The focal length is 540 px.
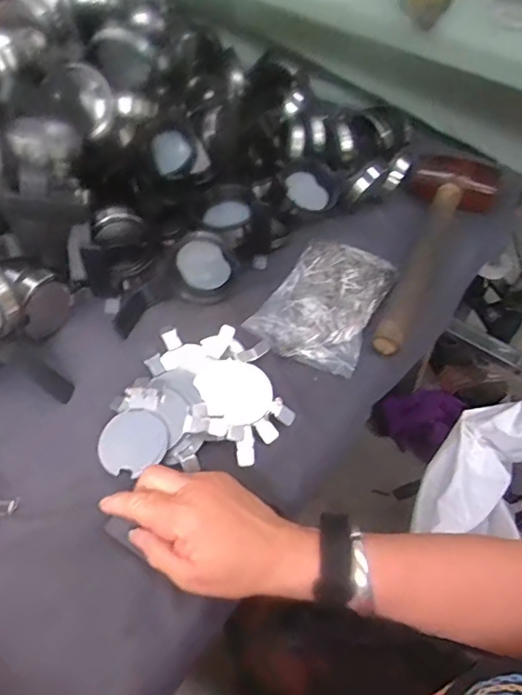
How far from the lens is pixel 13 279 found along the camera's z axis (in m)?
0.492

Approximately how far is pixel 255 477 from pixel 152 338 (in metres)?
0.169

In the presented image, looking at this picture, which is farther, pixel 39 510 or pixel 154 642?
pixel 39 510

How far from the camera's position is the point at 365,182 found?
0.596m

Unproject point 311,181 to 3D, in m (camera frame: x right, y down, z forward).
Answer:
(0.060, -0.193, 0.624)

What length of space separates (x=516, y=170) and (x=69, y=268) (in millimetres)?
581

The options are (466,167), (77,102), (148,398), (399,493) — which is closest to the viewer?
(148,398)

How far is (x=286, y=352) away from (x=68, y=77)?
32.5 centimetres

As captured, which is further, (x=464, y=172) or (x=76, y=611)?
(x=464, y=172)

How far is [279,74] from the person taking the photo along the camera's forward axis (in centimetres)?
71.8

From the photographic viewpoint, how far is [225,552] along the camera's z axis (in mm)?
355

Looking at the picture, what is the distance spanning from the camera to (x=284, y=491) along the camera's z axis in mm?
442

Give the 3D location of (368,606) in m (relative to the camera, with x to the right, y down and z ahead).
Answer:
(0.073, 0.176, 0.363)

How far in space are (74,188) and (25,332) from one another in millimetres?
142

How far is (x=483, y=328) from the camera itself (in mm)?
963

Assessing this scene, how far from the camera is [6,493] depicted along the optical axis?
426 mm

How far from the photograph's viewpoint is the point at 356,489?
35.71 inches

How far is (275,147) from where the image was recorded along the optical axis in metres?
0.645

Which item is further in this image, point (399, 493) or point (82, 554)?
point (399, 493)

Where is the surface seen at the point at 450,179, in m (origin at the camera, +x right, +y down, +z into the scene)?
(0.219, -0.194, 0.614)

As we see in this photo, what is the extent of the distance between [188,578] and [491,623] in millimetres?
200

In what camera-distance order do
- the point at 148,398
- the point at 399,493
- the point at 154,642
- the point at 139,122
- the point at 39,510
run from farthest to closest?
the point at 399,493 > the point at 139,122 > the point at 148,398 > the point at 39,510 > the point at 154,642

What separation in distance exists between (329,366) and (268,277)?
5.83 inches
